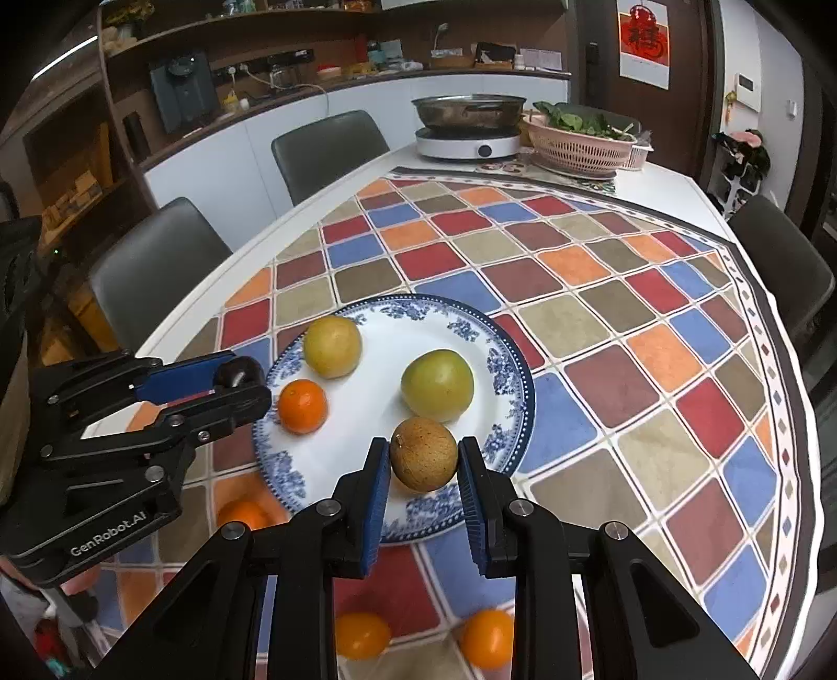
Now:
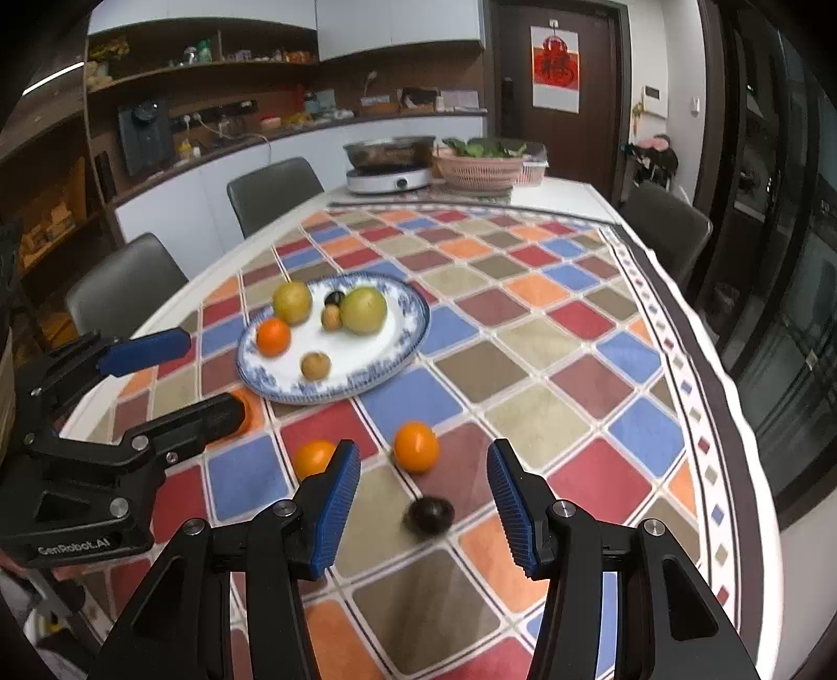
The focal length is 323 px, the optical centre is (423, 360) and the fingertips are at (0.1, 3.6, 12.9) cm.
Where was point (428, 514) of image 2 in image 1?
out of view
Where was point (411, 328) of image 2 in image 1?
[507, 424]
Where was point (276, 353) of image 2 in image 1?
[308, 431]
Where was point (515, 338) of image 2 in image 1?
[637, 449]
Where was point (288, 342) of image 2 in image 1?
[324, 414]
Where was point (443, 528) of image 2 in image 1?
out of view
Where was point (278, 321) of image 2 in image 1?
[311, 382]
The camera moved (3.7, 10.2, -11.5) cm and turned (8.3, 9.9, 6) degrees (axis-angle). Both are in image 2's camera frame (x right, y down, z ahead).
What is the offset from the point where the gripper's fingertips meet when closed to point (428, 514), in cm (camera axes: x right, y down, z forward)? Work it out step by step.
In image 1: out of view, so can't triangulate
Estimated depth ≈ 17.7 cm
Right of the camera ≈ 0.3 cm
Down from the camera ≈ 9.2 cm
Offset = (right, down, depth) − fingertips = (0.3, 9.2, 17.7) − (0.1, 3.6, 12.9) = (0.2, 5.6, 4.8) cm
Between the fingers? no
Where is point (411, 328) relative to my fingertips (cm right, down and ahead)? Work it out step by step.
In image 1: (507, 424)
Lens distortion: small
Corrected for the turn = (507, 424) rotated by (-8.3, -9.9, -6) degrees = (460, 465)
Disparity in y = 465 − 328 = 137 px
Pixels from centre = 465 − 360 = 105 px
Depth = (focal length × move down − pixels from centre × move ahead) / disparity = (323 × 10.2 − 105 × (-11.5)) / 137 = (3294.6 − (-1207.5)) / 137 = 4502.1 / 137 = 32.9 cm
Right of the camera = (x − centre x) × depth / focal length = (411 − 423) × 32.9 / 323 = -1.2 cm
Down from the camera = (y − centre y) × depth / focal length = (328 − 360) × 32.9 / 323 = -3.3 cm
Offset = (right, down, depth) − fingertips = (-1.2, -3.3, 32.9) − (0.1, 3.6, 12.9) = (-1.3, -6.9, 20.0) cm
Between the fingers? no
